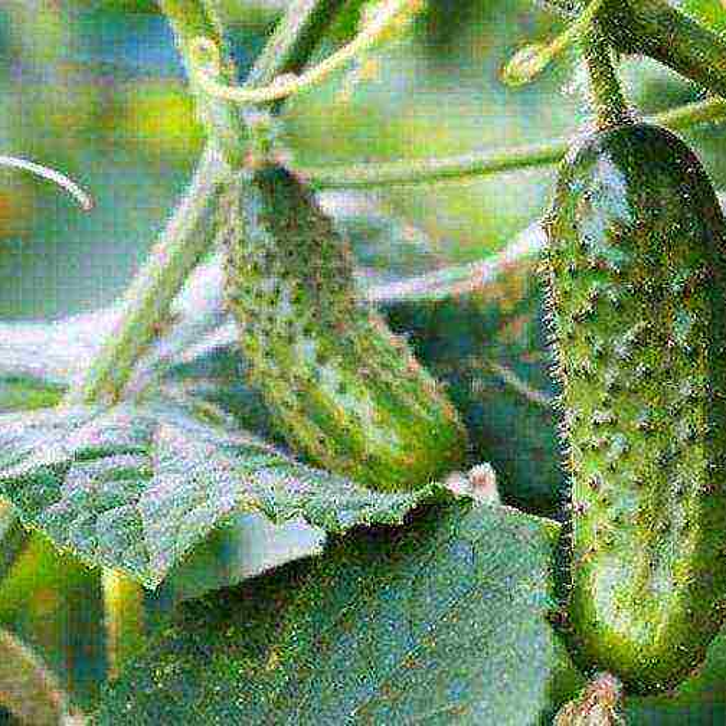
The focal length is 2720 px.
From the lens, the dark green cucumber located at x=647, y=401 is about 18.6 in away.
